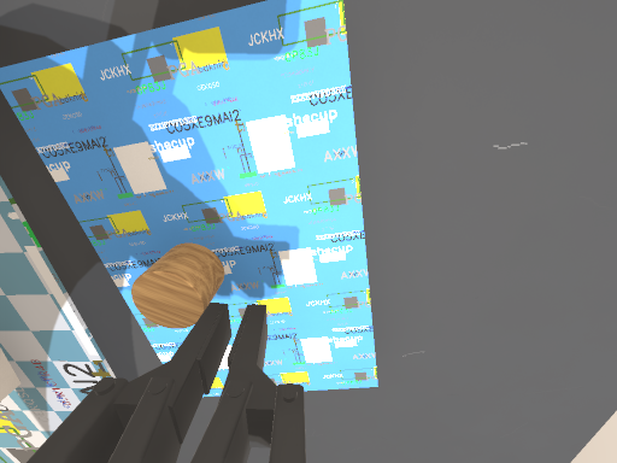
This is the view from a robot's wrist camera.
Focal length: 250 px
Q: How far off is the book at [221, 173] from whoever took this picture? Report lengths in inches.
A: 4.1 inches
Q: Calculate the distance from the book at [221, 173] to the cylinder at [178, 286]. Report lengths in inches.
A: 1.9 inches
Q: Which of pixel [605, 157] and pixel [475, 433] is at the front, depth-wise?
A: pixel [605, 157]
Q: depth from camera for the cylinder at [178, 286]
Report lengths in inches.
A: 3.9 inches
Q: Report the depth value at pixel [39, 39]. Report lengths in inches.
A: 4.2 inches
Q: Can you tell how far pixel [188, 41] is from the camera? Report lengths in inches.
A: 3.4 inches
Q: Pixel [418, 356] is how far from the camera? Report lengths in inches.
A: 6.7 inches
Q: Say the depth of pixel [552, 187]. Report lengths in inches.
A: 4.7 inches
